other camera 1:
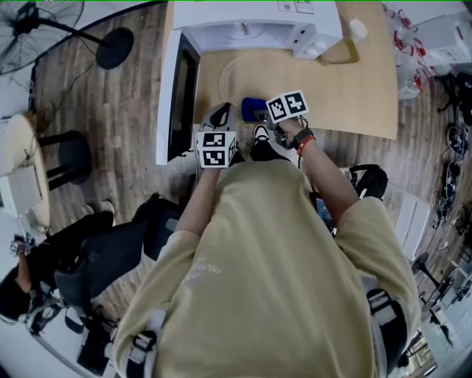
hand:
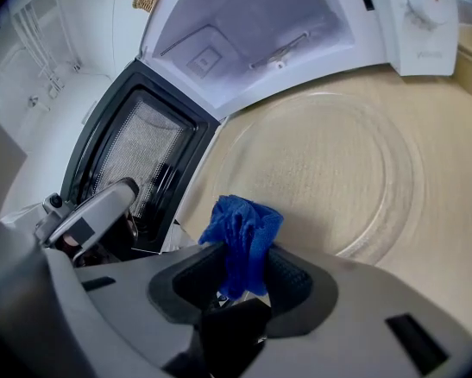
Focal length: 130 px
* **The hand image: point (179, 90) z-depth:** 0.220 metres
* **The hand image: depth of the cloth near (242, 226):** 0.084 metres
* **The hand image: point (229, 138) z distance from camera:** 0.261 metres
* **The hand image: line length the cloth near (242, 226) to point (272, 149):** 0.122 metres
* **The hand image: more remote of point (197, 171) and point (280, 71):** Point (197, 171)
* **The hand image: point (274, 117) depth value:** 0.189 metres
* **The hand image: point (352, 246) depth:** 0.074 metres
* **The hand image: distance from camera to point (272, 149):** 0.167 metres
